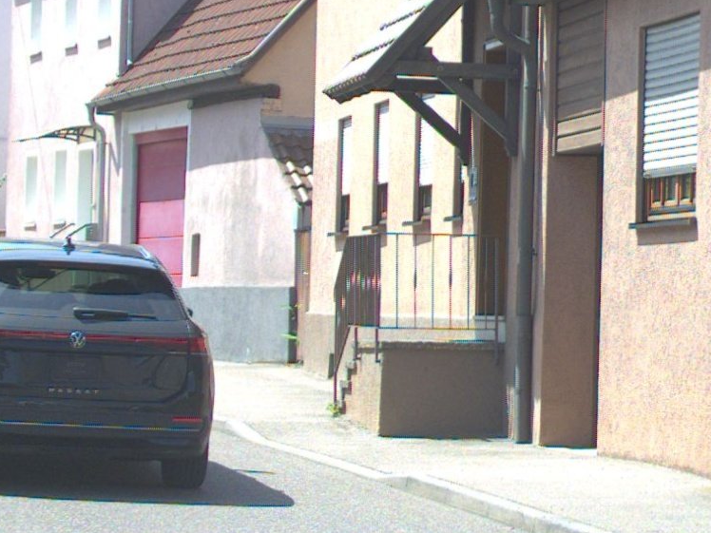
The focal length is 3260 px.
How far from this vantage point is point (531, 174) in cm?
2641

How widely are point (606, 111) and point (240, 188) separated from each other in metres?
19.1

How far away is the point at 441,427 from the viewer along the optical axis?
83.1 feet

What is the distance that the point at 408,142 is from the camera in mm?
32261

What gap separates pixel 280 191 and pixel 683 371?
1969cm

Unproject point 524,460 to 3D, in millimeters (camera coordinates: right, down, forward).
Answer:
(1161, 1329, 22432)

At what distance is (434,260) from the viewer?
3017cm

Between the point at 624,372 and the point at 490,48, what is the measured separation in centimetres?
530

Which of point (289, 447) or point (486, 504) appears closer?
point (486, 504)

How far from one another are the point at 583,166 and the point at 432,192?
6.14 meters

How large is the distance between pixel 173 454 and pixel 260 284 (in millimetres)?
22491

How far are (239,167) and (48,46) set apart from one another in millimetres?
11059

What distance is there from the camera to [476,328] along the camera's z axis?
27.6 meters

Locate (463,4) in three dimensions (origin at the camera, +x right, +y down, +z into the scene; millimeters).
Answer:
(823, -1989, 24890)

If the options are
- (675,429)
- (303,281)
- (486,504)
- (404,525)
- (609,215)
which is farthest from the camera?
(303,281)

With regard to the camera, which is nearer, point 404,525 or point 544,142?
point 404,525

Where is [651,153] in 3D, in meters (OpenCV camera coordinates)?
(2.01, -0.77, 22.09)

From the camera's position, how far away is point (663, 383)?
21586mm

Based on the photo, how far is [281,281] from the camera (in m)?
40.3

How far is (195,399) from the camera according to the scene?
1842 cm

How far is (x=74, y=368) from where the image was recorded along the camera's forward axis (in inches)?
720

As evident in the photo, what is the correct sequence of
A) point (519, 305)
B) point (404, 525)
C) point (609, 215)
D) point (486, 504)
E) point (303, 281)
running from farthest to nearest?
1. point (303, 281)
2. point (519, 305)
3. point (609, 215)
4. point (486, 504)
5. point (404, 525)
